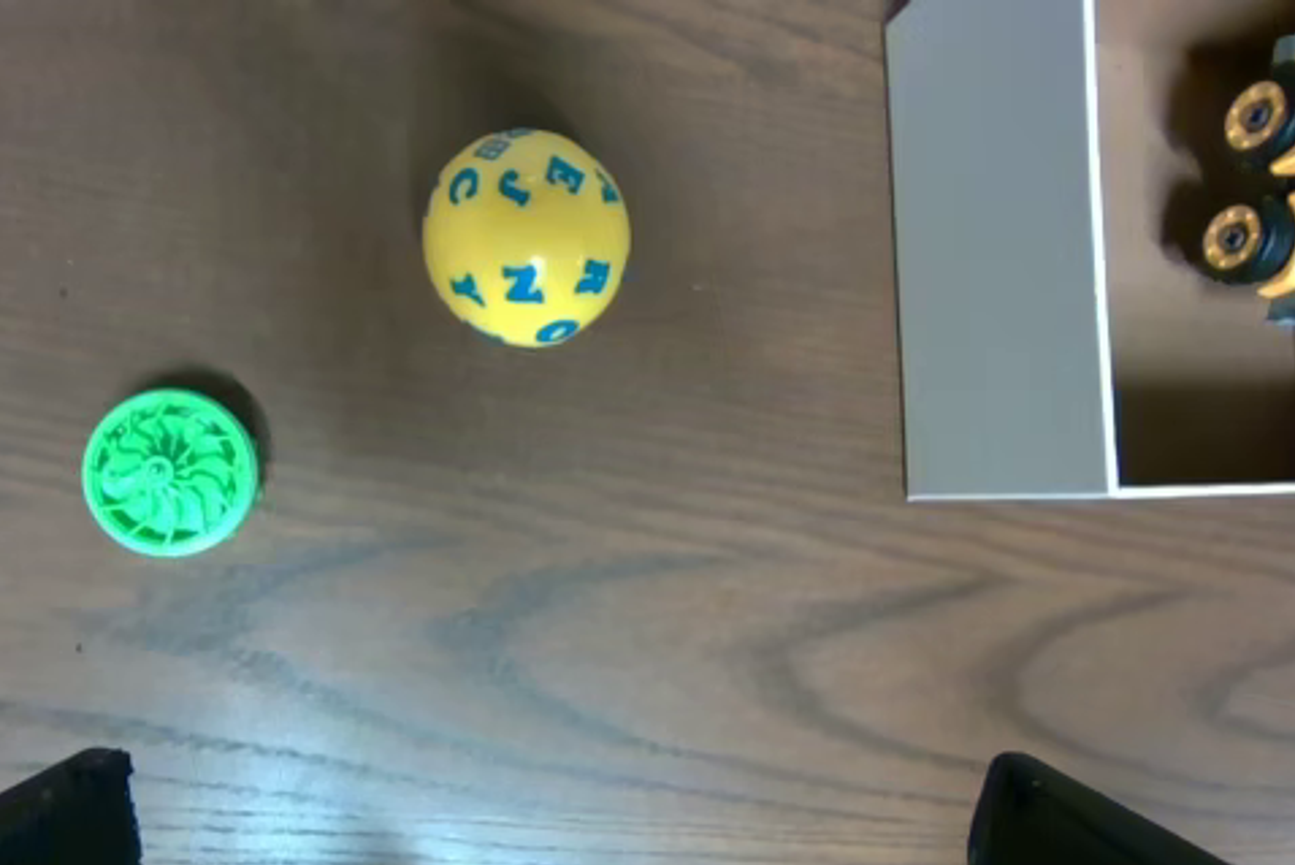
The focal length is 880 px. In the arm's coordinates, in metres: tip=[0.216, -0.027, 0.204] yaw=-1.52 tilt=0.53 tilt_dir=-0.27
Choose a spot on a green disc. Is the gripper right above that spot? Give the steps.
Green disc: pixel (172, 459)
Spot straight below the gripper: (426, 614)
Gap right in the image ≈ -0.080 m
Gap up in the image ≈ 0.050 m
Image right, in the arm's axes = (cos(yaw), sin(yaw)) = (cos(-1.52), sin(-1.52)) = (0.051, -0.999)
Image up, in the arm's axes = (-sin(yaw), cos(yaw)) = (0.999, 0.051)
Move = gap right × image right + gap up × image up = -0.080 × (0.051, -0.999) + 0.050 × (0.999, 0.051) = (0.046, 0.082) m
Goal = tip + move = (0.216, -0.027) + (0.046, 0.082) = (0.262, 0.055) m
Distance to move = √(0.046² + 0.082²) = 0.094 m
Lined up (within 0.02 m)? 0.094 ≥ 0.02, so no
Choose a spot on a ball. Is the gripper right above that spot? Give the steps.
Ball: pixel (526, 231)
Spot straight below the gripper: (426, 614)
Gap right in the image ≈ 0.023 m
Gap up in the image ≈ 0.114 m
Image right, in the arm's axes = (cos(yaw), sin(yaw)) = (cos(-1.52), sin(-1.52)) = (0.051, -0.999)
Image up, in the arm's axes = (-sin(yaw), cos(yaw)) = (0.999, 0.051)
Move = gap right × image right + gap up × image up = 0.023 × (0.051, -0.999) + 0.114 × (0.999, 0.051) = (0.115, -0.017) m
Goal = tip + move = (0.216, -0.027) + (0.115, -0.017) = (0.331, -0.044) m
Distance to move = √(0.115² + (-0.017)²) = 0.116 m
Lined up (within 0.02 m)? 0.116 ≥ 0.02, so no
